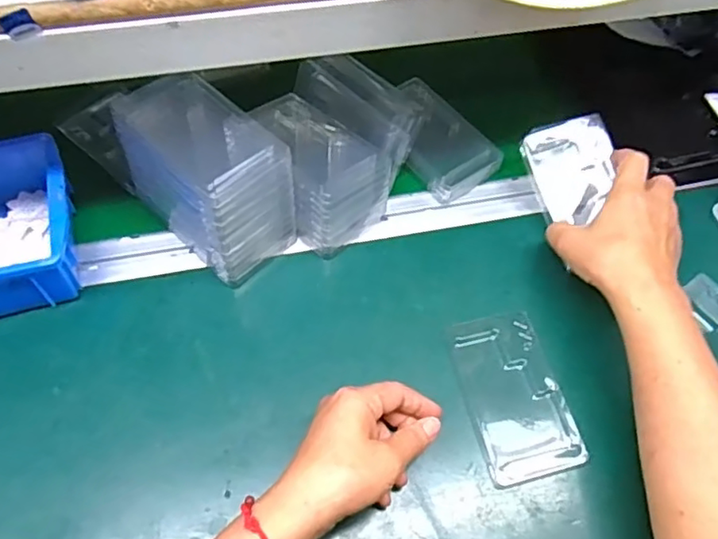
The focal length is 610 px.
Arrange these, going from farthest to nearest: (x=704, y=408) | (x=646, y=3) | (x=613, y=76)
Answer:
(x=613, y=76) → (x=646, y=3) → (x=704, y=408)

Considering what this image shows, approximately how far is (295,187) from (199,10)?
165 millimetres

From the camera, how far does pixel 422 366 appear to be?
484mm

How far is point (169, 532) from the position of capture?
421 millimetres

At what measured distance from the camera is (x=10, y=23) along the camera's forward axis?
335 millimetres

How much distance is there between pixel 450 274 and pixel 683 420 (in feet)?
0.69

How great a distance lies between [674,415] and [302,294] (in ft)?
0.94

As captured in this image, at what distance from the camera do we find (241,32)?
0.37 m

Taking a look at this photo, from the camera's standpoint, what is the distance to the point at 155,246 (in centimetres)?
52.9

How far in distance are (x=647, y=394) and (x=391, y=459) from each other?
0.585 ft

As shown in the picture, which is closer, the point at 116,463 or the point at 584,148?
the point at 116,463

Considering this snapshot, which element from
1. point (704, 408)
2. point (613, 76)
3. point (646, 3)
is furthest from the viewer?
point (613, 76)

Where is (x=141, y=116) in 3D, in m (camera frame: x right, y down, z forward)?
(-0.166, -0.117, 0.467)

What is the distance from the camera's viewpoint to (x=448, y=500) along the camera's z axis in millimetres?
439

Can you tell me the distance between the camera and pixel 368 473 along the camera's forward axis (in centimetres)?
37.1

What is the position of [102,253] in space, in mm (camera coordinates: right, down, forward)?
(-220, -14, 523)

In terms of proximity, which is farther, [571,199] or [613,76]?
[613,76]

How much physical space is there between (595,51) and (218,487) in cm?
53.8

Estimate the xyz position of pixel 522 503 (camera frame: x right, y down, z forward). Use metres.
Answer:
(0.117, 0.168, 0.439)

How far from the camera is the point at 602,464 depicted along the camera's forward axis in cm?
44.8

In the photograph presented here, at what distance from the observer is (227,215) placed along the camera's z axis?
44.2cm

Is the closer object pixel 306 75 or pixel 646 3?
pixel 646 3

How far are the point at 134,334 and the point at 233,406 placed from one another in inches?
3.86
